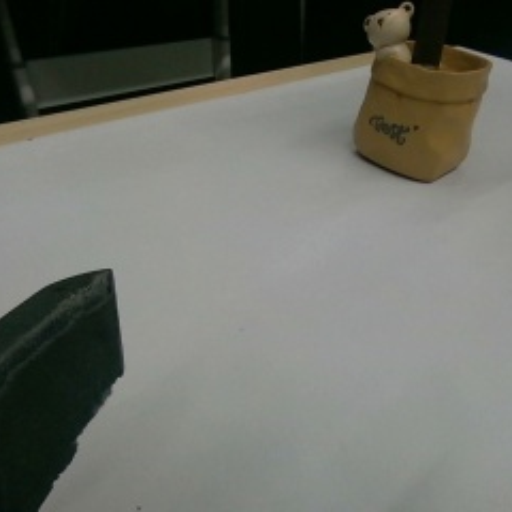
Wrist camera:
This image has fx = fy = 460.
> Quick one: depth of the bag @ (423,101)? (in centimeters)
29.7 cm
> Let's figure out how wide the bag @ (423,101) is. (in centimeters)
7.5 cm
